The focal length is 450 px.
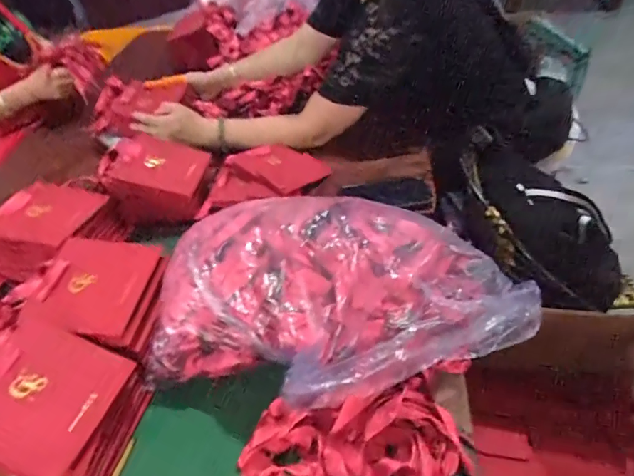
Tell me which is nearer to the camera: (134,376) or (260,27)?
(134,376)

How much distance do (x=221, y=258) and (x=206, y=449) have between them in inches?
8.74

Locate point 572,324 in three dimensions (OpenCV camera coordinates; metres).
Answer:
(0.411, 0.139, 0.729)

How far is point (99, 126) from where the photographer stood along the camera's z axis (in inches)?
40.10

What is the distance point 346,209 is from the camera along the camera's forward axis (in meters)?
0.554

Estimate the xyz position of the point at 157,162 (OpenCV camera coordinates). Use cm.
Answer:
(-28.2, -13.3, 79.9)

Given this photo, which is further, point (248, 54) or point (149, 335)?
point (248, 54)

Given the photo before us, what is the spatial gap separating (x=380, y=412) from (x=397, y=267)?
15.8 centimetres

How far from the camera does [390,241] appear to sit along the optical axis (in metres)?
0.516

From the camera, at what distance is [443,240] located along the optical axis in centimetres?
54.8

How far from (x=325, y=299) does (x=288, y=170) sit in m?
0.394

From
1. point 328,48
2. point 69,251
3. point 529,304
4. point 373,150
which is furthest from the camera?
point 328,48

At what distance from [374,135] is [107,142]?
0.614 metres

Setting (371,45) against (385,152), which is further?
(385,152)

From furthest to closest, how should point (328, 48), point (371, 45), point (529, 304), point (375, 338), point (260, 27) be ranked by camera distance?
point (260, 27), point (328, 48), point (371, 45), point (529, 304), point (375, 338)

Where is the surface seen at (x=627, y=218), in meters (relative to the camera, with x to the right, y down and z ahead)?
(0.886, -0.056, 1.290)

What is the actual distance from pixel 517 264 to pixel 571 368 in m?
0.202

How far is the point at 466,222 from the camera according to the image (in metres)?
0.738

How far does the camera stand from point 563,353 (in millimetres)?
760

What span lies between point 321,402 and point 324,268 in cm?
14.0

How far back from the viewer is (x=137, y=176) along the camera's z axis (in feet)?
2.611

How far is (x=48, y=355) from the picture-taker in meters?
0.514

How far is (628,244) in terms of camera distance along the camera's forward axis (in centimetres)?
128.5
